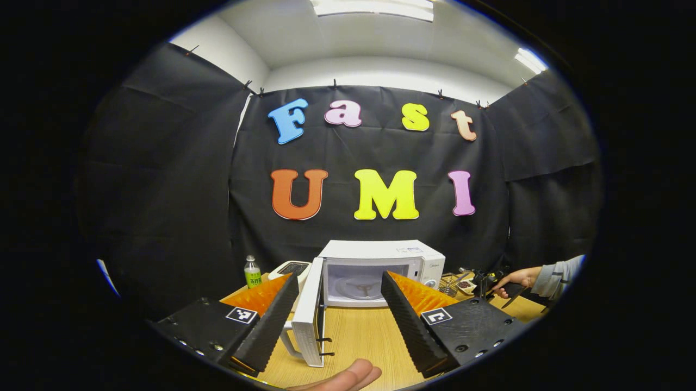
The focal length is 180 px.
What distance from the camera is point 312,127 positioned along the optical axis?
893 millimetres

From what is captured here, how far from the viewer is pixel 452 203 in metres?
0.796

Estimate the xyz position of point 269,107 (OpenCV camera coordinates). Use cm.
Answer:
(-49.1, -67.1, 90.4)

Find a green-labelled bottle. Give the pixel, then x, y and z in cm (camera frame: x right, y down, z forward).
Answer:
(252, 274), at (-32.0, 29.5, 48.3)

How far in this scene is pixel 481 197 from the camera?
783 millimetres

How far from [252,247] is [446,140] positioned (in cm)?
131.4

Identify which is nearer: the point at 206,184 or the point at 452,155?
the point at 206,184

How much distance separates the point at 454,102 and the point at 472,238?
3.362 feet

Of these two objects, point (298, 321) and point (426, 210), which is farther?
point (426, 210)

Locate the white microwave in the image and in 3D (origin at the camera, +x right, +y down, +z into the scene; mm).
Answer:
(380, 251), at (123, 204, 565)

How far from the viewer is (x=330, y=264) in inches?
19.06

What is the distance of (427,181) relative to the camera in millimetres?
823

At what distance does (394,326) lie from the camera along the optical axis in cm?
37.3

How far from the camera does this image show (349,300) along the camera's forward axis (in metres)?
0.484

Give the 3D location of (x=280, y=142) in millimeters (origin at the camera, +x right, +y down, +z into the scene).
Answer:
(-367, -366, 887)

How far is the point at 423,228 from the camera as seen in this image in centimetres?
79.9

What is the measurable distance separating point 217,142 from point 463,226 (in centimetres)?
144.8

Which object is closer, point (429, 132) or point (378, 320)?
point (378, 320)

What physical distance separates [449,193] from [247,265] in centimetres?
98.9
